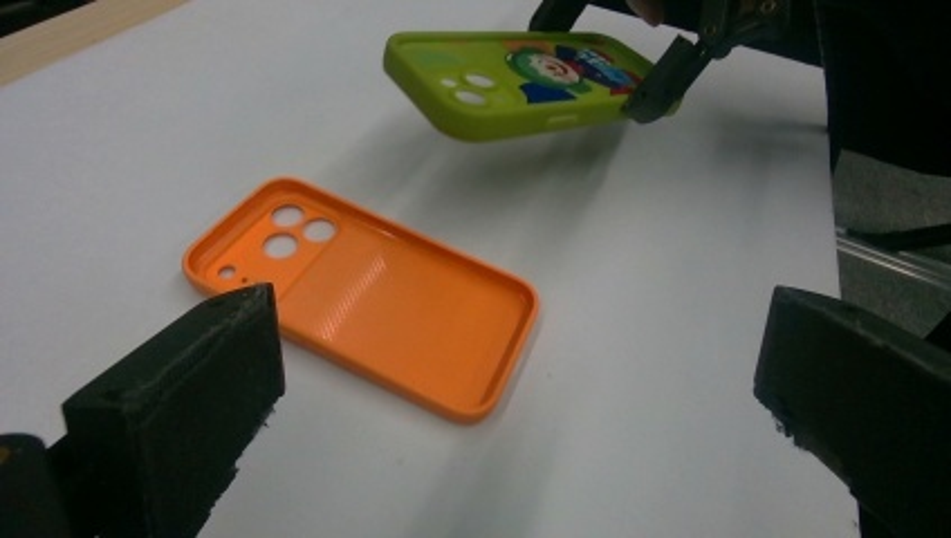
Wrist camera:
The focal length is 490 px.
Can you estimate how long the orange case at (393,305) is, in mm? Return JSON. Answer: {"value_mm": 155}
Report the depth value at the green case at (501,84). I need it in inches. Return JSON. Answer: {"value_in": 8.6}
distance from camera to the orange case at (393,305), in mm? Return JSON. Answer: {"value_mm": 227}
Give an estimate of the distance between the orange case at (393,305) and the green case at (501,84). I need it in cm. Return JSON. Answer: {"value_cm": 11.2}
